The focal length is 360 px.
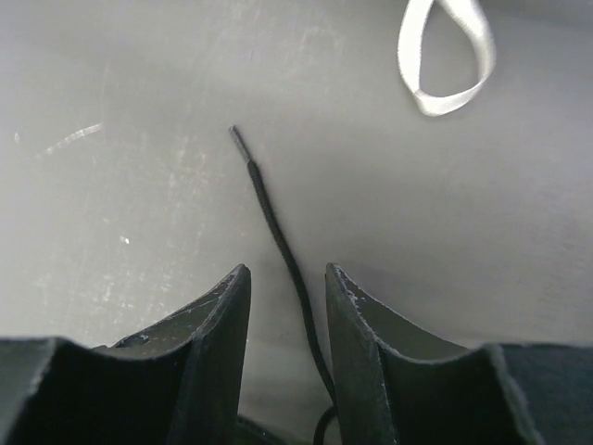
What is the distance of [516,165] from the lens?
168mm

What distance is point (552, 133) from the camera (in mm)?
168

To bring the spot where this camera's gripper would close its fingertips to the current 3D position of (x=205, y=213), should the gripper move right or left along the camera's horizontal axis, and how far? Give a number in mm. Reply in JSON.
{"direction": "left", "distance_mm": 38}

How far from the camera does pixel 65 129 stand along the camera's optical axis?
0.159 meters

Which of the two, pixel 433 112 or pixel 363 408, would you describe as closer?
pixel 363 408

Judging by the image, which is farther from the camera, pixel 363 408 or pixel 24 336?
pixel 24 336

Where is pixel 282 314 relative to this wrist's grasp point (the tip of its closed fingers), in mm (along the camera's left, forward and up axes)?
(3, 21, -22)

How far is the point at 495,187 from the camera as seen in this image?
0.553ft

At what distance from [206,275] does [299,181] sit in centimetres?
6.1

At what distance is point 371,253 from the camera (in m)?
0.169

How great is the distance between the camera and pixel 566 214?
6.74 inches

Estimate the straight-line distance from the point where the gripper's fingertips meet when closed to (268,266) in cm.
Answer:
2.1

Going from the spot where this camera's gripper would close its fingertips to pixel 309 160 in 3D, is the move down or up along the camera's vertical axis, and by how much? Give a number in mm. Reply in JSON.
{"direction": "up", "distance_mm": 49}

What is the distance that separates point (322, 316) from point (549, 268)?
0.367 feet

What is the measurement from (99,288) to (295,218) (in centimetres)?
9.5

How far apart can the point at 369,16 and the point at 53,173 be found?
0.157 metres

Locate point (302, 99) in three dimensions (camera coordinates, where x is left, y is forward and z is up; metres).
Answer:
(-0.003, 0.162, 0.056)

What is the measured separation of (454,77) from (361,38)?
0.148 ft

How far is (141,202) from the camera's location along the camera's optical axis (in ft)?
0.535

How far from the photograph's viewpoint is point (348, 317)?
93mm

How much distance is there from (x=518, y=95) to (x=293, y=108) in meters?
0.104

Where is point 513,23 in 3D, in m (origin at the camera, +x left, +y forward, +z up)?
(-0.098, 0.162, 0.091)

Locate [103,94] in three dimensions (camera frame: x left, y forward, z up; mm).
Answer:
(85, 158, 58)

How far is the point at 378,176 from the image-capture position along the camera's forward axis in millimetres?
166
